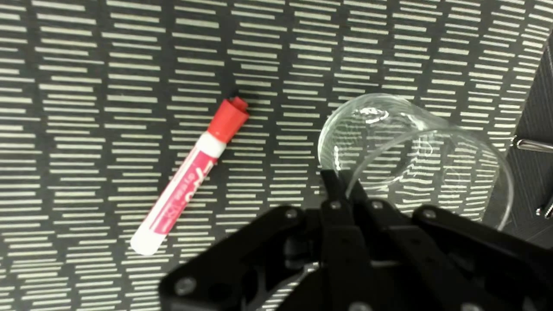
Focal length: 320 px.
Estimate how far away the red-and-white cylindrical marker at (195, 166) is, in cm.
20.8
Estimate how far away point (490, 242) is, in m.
0.103
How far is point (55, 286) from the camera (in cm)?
22.2
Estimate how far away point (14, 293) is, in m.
0.218
